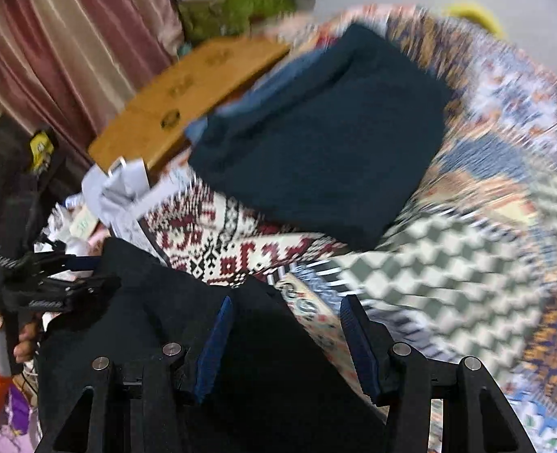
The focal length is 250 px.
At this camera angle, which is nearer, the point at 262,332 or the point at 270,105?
the point at 262,332

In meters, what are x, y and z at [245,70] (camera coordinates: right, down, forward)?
(-0.074, -0.341, 0.468)

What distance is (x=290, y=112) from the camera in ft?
0.892

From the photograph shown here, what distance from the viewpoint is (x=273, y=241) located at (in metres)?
0.219

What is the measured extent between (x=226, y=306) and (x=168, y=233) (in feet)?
0.668

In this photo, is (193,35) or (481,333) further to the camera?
(193,35)

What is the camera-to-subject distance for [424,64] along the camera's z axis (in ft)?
1.037

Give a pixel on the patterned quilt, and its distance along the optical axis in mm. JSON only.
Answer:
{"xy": [475, 235], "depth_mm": 140}

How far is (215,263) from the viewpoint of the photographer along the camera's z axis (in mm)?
227

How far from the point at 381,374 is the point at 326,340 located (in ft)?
0.222

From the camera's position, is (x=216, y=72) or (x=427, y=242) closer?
(x=427, y=242)

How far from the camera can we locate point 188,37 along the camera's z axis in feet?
3.905

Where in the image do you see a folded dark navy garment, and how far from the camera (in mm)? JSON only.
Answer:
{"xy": [324, 133], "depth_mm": 257}

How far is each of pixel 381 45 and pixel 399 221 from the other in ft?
0.854

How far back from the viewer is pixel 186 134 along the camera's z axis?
1.107 feet

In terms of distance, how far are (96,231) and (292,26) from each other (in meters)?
0.821

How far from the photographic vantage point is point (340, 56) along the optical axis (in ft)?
0.882

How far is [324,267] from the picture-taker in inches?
6.39

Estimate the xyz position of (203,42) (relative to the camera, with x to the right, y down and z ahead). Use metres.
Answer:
(-0.463, -1.141, 1.190)
